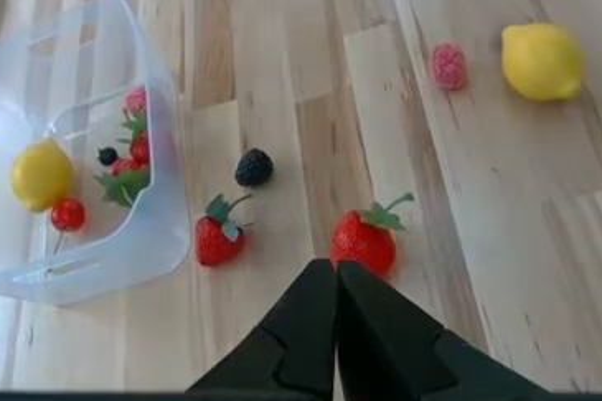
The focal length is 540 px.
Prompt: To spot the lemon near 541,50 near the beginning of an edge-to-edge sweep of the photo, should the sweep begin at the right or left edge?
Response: right

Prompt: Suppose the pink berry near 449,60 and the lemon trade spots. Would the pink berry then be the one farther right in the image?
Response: yes

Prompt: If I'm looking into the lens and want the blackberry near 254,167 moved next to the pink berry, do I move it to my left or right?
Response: left

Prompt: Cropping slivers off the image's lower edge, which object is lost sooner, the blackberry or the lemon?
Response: the blackberry

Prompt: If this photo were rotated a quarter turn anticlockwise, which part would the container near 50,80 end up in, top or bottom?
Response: bottom

